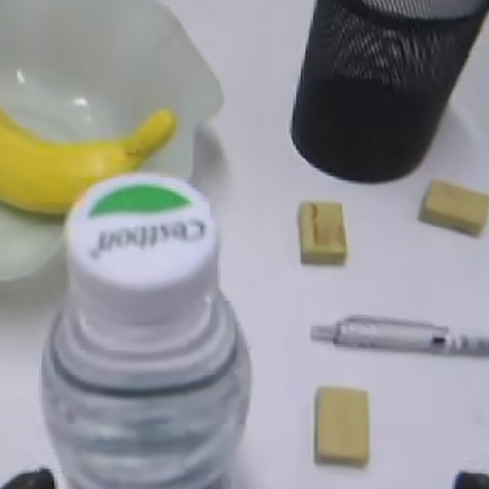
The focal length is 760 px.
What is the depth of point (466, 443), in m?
0.317
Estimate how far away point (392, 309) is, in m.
0.351
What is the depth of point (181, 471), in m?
0.190
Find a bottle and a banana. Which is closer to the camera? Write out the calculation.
Bottle: pixel (147, 369), depth ≈ 16.1 cm
Banana: pixel (34, 173), depth ≈ 33.4 cm
Comparison: 16.1 < 33.4
Closer: bottle
